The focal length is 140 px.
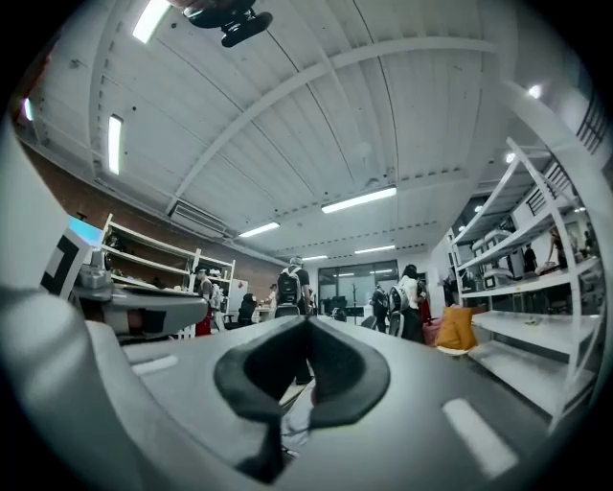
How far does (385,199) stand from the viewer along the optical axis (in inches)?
103.18

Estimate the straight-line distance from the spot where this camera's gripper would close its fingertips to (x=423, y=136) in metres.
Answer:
2.451

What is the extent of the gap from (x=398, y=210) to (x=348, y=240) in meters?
1.911

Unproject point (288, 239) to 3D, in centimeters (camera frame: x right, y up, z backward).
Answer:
(-59.7, 14.4, -463.5)

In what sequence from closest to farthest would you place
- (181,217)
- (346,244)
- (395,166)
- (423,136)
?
(423,136), (395,166), (181,217), (346,244)

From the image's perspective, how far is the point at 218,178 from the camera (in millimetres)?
2228

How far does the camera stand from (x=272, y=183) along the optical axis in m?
2.408

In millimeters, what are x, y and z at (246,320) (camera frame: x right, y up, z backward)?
(-1457, -1858, -3078)

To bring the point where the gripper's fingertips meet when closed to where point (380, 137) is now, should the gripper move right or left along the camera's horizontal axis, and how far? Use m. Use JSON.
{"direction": "right", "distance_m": 0.960}

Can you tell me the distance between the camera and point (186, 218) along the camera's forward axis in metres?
2.872

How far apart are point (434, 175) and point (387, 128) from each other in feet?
4.164

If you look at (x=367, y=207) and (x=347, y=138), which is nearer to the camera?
(x=347, y=138)

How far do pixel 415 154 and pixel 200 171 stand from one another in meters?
3.457

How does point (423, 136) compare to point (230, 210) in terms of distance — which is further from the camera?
point (230, 210)

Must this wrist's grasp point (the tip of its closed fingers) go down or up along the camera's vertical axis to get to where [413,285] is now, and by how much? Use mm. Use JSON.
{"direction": "down", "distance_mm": 597}

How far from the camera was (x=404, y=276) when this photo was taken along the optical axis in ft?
7.021

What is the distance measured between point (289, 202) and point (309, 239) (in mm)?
1844

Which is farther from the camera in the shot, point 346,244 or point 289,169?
point 346,244

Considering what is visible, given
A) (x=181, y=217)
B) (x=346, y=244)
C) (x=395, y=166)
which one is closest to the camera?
(x=395, y=166)

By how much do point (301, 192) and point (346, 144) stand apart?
120.9cm

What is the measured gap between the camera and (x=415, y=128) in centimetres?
126.3

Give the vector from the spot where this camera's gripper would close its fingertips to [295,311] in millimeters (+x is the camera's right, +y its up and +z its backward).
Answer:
(-130, -741, -1491)

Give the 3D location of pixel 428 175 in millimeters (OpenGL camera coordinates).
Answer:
(2069, 1171, -1881)

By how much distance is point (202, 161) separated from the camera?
5.627 feet

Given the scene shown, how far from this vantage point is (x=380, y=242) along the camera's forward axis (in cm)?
453.5

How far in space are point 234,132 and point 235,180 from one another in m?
1.028

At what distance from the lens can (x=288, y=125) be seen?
1.444 meters
